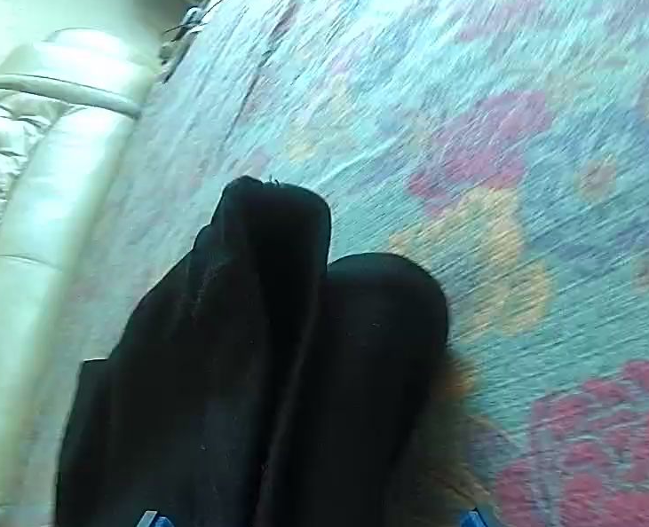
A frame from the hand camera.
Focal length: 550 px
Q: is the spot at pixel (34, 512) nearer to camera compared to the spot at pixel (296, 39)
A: no
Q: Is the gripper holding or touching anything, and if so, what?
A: apparently a black cloth item
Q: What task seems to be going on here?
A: handling or folding dark fabric
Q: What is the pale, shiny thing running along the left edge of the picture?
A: It looks like the padded, cream-coloured edge of a bed or sofa.
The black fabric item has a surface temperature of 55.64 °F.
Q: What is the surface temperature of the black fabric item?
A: The black fabric item's surface temperature is 55.64 °F.
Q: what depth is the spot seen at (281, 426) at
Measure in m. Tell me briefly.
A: Roughly 0.152 meters.
